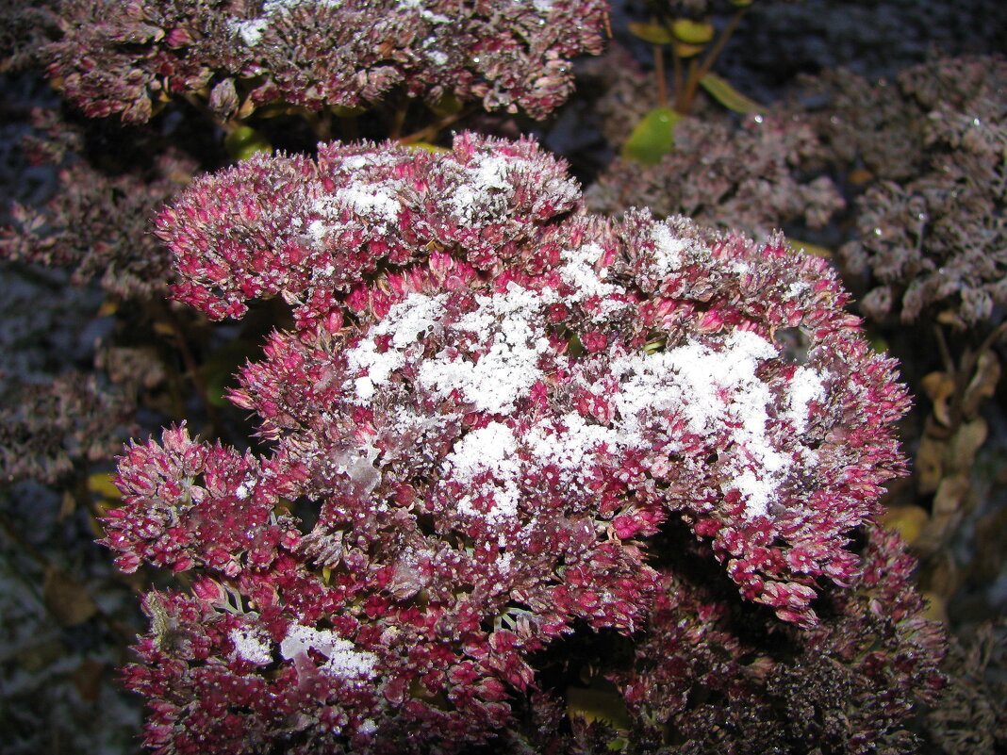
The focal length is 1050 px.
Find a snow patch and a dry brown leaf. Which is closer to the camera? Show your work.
Snow patch: pixel (330, 650), depth ≈ 17.6 cm
Dry brown leaf: pixel (981, 384), depth ≈ 28.9 cm
Compare the depths: 17.6 < 28.9
Closer to the camera: snow patch
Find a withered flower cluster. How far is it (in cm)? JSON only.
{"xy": [728, 176], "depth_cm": 27.1}
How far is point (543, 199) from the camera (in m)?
0.20
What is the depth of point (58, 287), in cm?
32.3
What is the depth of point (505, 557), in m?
0.18
